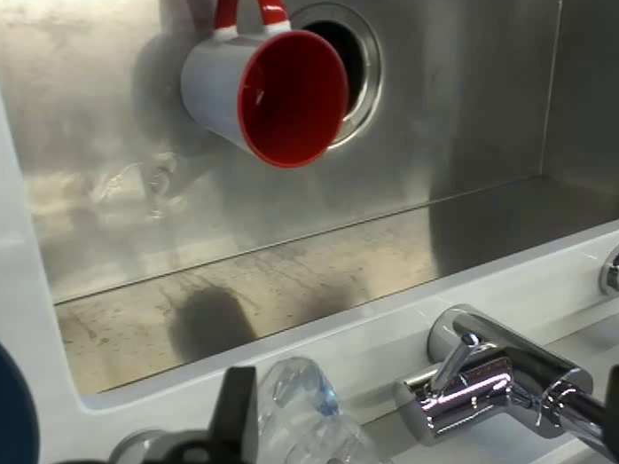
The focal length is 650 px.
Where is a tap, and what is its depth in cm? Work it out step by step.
Pixel: (498, 375)
Edges: (415, 373), (591, 382)
Apparent span = sqrt((591 - 415)^2 + (382 - 373)^2) = 176 px
Actual span: about 11.4 cm
Depth = focal length * actual span / apparent span = 650 * 11.4 / 176 = 42.1 cm
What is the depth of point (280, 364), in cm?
42.4
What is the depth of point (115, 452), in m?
0.39
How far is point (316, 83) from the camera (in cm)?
46.7
